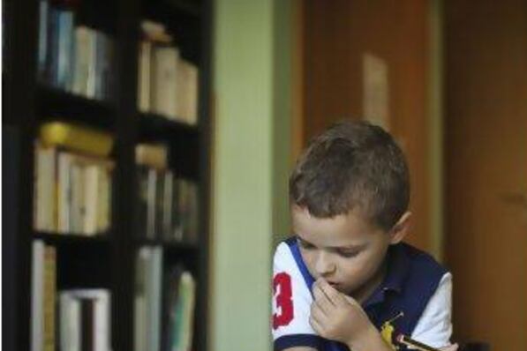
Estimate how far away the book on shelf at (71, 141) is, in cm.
258.6
